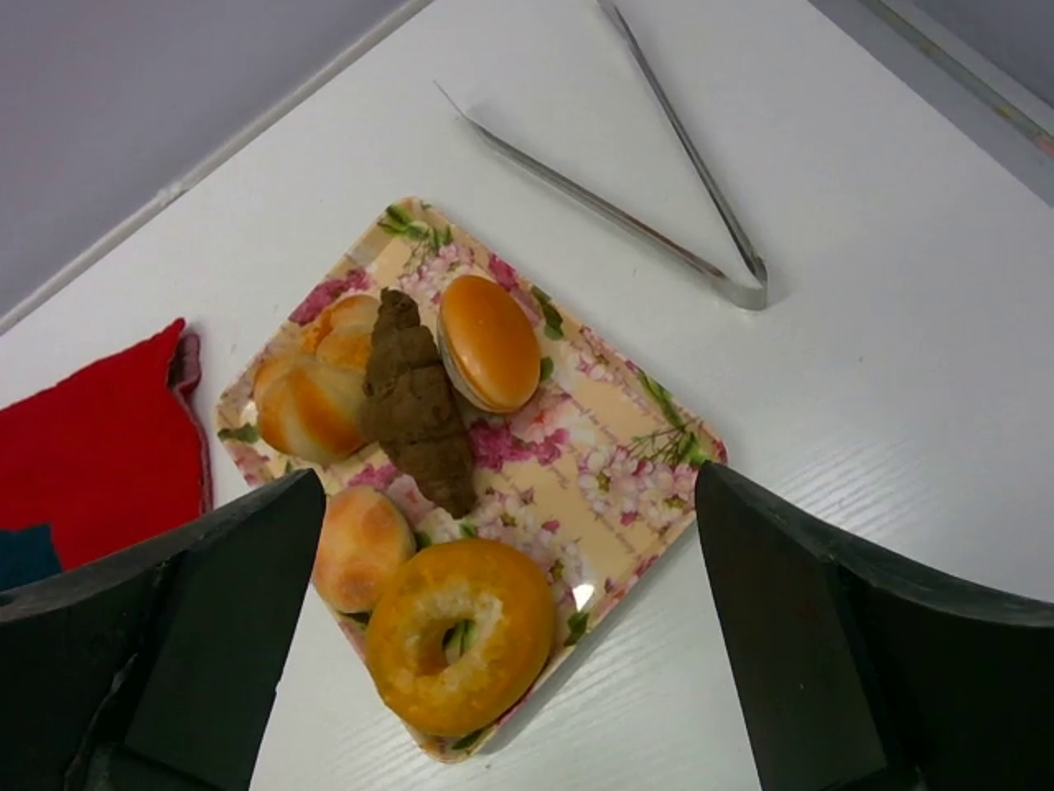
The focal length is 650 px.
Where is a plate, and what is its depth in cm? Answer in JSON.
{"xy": [583, 473], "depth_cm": 34.1}
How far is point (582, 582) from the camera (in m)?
0.323
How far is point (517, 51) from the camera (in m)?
0.474
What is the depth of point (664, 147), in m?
0.394
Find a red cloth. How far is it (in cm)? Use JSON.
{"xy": [104, 462], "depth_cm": 47.6}
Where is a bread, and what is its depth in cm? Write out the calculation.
Pixel: (368, 539)
Edges: (321, 594), (389, 502)
Size in pixels = sqrt((389 - 321)**2 + (594 - 502)**2) = 114 px
Actual size ~ 6.0 cm
Depth = focal length * actual size / size in pixels = 650 * 6.0 / 114 = 34.2 cm
